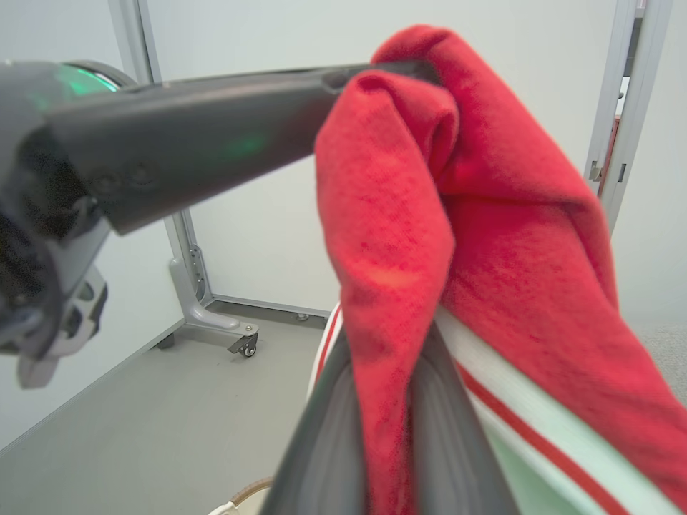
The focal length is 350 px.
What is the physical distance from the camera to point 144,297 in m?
0.864

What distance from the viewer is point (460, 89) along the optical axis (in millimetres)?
78

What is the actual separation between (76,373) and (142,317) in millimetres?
169

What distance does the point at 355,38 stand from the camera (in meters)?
0.686

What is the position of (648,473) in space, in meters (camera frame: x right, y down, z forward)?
(0.069, 0.050, 0.071)

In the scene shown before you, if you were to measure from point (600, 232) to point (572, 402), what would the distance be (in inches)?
1.60

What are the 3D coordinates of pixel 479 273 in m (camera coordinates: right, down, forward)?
(0.033, 0.004, 0.083)

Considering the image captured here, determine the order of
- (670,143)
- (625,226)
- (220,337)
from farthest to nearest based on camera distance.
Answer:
(220,337) → (625,226) → (670,143)

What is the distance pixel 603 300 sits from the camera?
7.6 centimetres

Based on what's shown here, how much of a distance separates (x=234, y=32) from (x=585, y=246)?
88.6cm

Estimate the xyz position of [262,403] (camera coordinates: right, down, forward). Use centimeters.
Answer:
(-17.9, 32.9, 80.4)

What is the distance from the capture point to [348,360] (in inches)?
2.84

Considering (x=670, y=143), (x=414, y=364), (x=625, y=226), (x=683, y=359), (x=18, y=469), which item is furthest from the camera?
(x=18, y=469)

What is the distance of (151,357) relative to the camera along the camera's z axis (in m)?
0.987

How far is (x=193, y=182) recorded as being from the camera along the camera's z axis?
0.266 feet

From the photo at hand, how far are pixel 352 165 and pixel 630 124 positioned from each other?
749 millimetres

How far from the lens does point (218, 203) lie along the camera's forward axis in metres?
0.958

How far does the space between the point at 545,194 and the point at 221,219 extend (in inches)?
38.87

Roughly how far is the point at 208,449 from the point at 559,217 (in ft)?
2.646

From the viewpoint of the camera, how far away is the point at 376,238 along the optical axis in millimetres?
71

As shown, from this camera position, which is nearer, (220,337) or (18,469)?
(18,469)

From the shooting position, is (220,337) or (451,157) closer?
(451,157)
